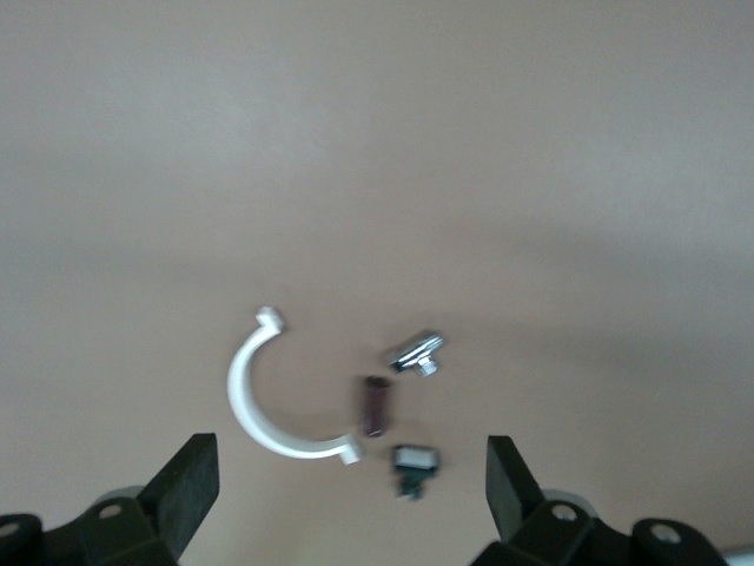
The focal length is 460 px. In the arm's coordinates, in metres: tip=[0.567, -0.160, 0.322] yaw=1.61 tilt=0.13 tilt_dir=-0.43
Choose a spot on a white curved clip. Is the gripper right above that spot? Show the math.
White curved clip: pixel (247, 400)
Going straight down, the gripper lands at: (388, 284)
Error right in the picture ≈ -0.162 m
Error up in the picture ≈ -0.133 m
Picture right, in the arm's axes = (cos(yaw), sin(yaw)) = (cos(1.61), sin(1.61)) = (-0.039, 0.999)
Picture up, in the arm's axes = (-sin(yaw), cos(yaw)) = (-0.999, -0.039)
Move = error right × picture right + error up × picture up = -0.162 × (-0.039, 0.999) + (-0.133) × (-0.999, -0.039) = (0.139, -0.157) m
Target = tip + move = (0.567, -0.160) + (0.139, -0.157) = (0.706, -0.317) m
Distance to move = √(0.139² + (-0.157)²) = 0.210 m
Lined up (within 0.02 m)? 0.210 ≥ 0.02, so no
